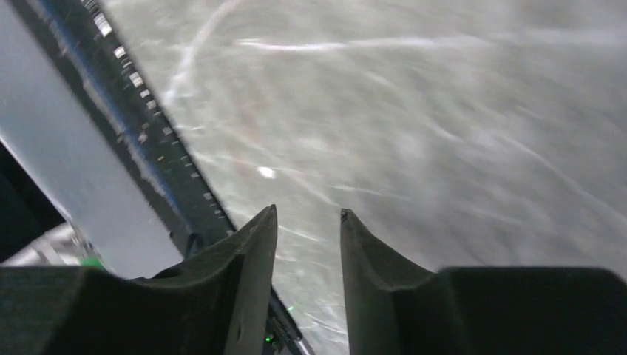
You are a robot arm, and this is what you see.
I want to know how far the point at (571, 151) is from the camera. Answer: 0.115m
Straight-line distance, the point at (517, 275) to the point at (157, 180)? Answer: 0.320m
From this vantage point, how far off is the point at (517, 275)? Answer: 0.033m
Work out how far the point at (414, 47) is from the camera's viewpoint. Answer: 0.126m
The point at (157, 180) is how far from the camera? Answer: 0.302m
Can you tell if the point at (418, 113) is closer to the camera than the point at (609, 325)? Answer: no
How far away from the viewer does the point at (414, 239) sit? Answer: 0.176m
